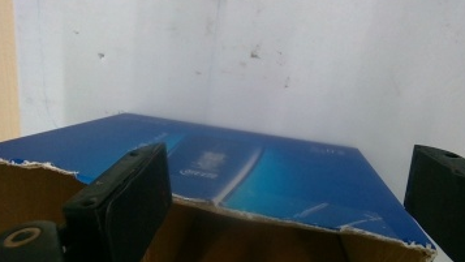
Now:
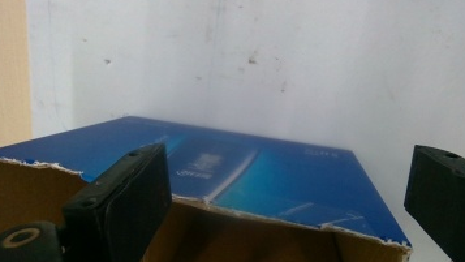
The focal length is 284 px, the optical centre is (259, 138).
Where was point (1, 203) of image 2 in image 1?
out of view
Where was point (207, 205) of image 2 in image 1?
[216, 207]
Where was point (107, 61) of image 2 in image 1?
[101, 55]
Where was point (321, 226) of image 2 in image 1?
[339, 228]
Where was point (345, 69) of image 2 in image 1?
[351, 64]
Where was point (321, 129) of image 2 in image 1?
[325, 126]
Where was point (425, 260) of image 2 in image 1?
hidden
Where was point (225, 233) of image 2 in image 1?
[227, 235]
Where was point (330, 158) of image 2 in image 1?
[336, 156]
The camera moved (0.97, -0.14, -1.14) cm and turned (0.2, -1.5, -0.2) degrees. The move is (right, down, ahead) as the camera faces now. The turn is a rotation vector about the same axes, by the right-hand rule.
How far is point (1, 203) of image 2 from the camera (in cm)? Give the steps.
Same point in image 1: out of view, so can't triangulate
Depth ≈ 18.4 cm
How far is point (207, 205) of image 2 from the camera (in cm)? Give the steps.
Same point in image 1: (216, 207)
Lens distortion: small
With the camera's turn undone = (216, 207) rotated by (-0.2, 1.5, 0.2) degrees = (223, 208)
Parallax in x = 223 − 207 = 16 px
Pixels from centre = 223 − 259 = -36 px
Depth = (focal length × move right − pixels from centre × move ahead) ÷ parallax = (284 × 0.97 − (-36) × (-1.14)) ÷ 16 = (275.48 − 41.04) ÷ 16 = 234.44 ÷ 16 = 14.7 cm
